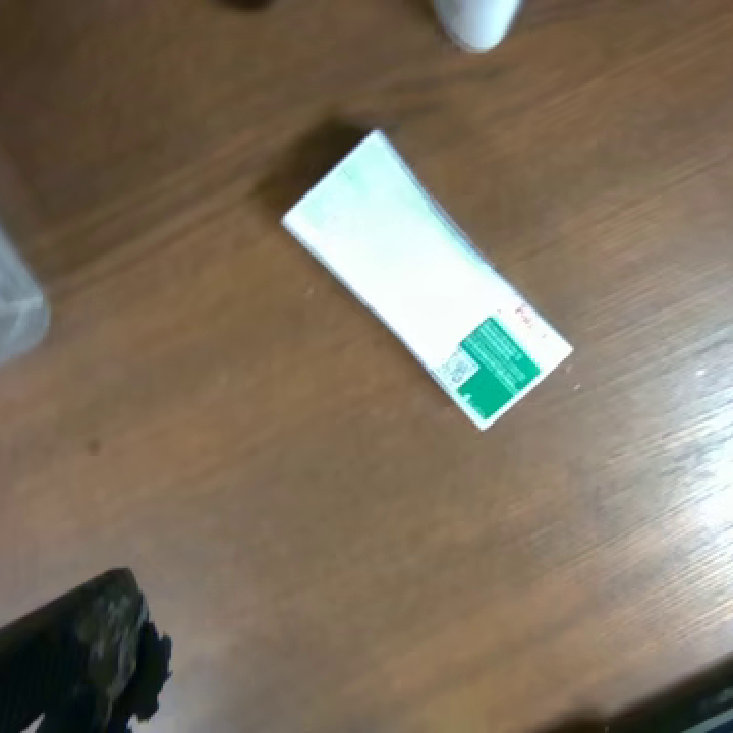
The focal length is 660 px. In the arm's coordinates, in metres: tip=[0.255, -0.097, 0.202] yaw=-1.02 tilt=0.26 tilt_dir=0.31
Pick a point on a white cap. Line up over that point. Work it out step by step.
White cap: pixel (481, 33)
Spot straight below the gripper: (435, 369)
Gap right in the picture ≈ 0.019 m
Gap up in the picture ≈ 0.136 m
Picture right, in the arm's axes = (cos(yaw), sin(yaw)) = (cos(-1.02), sin(-1.02)) = (0.523, -0.852)
Picture up, in the arm's axes = (-sin(yaw), cos(yaw)) = (0.852, 0.523)
Move = gap right × picture right + gap up × picture up = 0.019 × (0.523, -0.852) + 0.136 × (0.852, 0.523) = (0.126, 0.055) m
Goal = tip + move = (0.255, -0.097) + (0.126, 0.055) = (0.381, -0.042) m
Distance to move = √(0.126² + 0.055²) = 0.137 m
Lined up before the move (within 0.02 m)? 0.137 ≥ 0.02, so no
